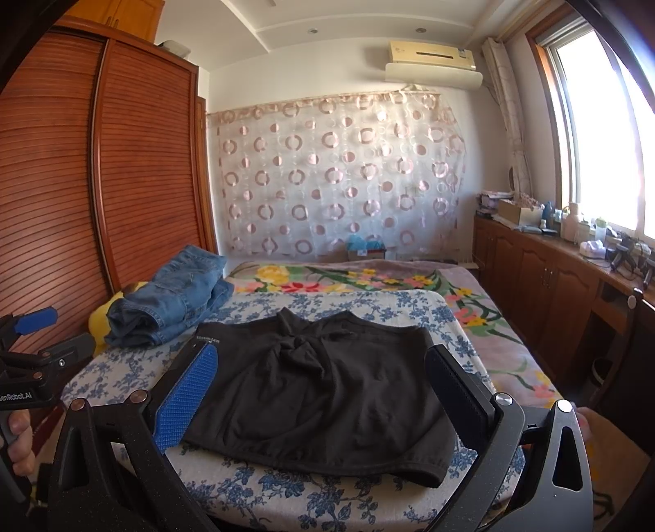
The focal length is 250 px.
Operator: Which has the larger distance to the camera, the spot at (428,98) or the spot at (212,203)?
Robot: spot at (212,203)
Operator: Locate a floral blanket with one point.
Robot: (348,278)
